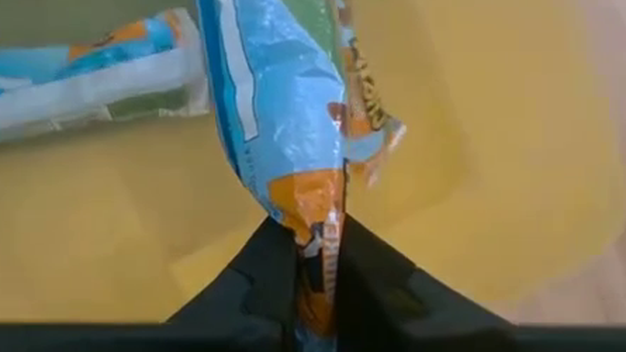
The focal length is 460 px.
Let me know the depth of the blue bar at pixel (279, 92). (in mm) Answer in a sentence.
Seen from the camera, the blue bar at pixel (279, 92) lies at a depth of 89 mm.

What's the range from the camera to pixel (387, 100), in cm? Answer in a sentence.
In camera coordinates, pixel (387, 100) has a depth of 19.5 cm.

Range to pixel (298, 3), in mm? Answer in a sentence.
Pixel (298, 3) appears at a camera distance of 90 mm.

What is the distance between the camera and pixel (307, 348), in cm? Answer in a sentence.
The distance between the lens and pixel (307, 348) is 8.9 cm.

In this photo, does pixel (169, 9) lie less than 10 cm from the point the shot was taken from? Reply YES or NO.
NO.

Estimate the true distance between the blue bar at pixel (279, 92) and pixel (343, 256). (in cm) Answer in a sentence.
As the crow flies, the blue bar at pixel (279, 92) to pixel (343, 256) is 3.4 cm.

